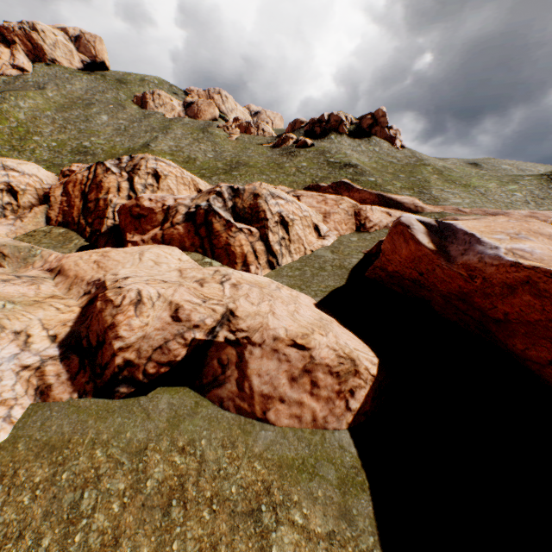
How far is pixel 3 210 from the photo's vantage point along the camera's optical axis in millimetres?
29984

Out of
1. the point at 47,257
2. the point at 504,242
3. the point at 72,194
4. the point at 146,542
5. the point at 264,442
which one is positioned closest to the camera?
the point at 146,542

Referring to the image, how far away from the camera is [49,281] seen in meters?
18.4

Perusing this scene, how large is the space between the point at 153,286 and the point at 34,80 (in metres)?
102

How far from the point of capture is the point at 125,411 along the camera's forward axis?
11.8 metres

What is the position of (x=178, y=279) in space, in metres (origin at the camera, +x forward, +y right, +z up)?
(16.55, -5.82, -0.18)

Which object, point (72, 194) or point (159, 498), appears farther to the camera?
point (72, 194)

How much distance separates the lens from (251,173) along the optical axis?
48094mm

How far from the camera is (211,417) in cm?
1189

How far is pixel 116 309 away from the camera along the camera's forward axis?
13.0 metres

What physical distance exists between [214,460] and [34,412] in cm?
794

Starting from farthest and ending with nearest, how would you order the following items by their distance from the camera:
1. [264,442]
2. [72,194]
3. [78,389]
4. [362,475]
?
[72,194] → [78,389] → [264,442] → [362,475]

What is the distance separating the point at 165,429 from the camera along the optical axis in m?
11.3

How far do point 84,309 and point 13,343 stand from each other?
10.3 feet

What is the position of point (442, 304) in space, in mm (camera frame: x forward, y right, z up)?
(16734, 10119, -1700)

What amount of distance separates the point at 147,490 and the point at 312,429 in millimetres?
6331

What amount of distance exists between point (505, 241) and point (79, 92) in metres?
103

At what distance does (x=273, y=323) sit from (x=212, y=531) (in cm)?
774

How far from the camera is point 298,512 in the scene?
9062mm

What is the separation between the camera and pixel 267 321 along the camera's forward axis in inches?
534

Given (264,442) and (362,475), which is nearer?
(362,475)

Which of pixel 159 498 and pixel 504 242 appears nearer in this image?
pixel 159 498

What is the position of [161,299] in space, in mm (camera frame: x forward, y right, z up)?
(13852, -5735, -1190)
